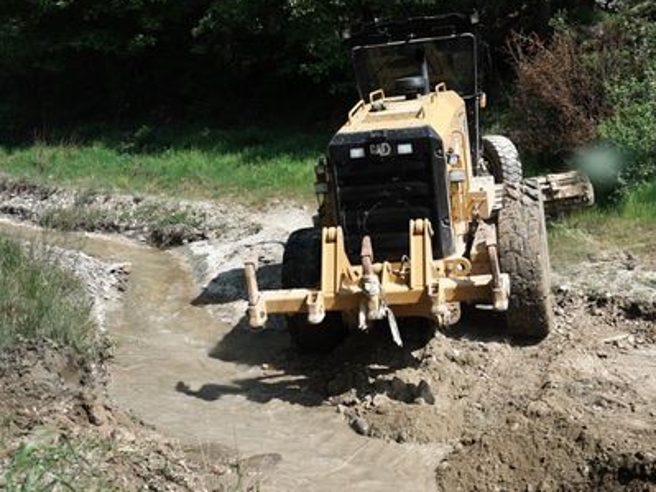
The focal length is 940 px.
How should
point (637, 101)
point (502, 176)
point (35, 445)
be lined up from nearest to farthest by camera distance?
point (35, 445) < point (502, 176) < point (637, 101)

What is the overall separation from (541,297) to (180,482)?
11.8 feet

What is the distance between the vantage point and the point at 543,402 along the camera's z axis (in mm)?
7196

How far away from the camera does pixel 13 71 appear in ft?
93.2

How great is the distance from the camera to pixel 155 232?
48.7 ft

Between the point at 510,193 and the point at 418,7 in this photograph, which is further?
the point at 418,7

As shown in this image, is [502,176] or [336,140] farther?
[502,176]

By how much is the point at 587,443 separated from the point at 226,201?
33.1 ft

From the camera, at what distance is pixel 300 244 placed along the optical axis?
8.55 m

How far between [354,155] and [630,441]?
311 centimetres

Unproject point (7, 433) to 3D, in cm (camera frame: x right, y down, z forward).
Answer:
(-195, 114, 588)

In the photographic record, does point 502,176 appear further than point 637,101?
No

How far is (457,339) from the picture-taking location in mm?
8615

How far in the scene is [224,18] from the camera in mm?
20743

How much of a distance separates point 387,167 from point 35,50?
1954cm

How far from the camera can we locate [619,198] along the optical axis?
10754mm

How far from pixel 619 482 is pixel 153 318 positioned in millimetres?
6357

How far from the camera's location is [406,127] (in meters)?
7.69

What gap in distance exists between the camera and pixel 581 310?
29.8ft

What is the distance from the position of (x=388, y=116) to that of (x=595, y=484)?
3620 mm

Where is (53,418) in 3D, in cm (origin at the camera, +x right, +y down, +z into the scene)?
(-185, 116, 648)

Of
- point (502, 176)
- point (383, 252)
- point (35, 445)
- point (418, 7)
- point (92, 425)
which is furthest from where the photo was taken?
point (418, 7)

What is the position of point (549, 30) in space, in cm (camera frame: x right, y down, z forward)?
(388, -377, 1629)
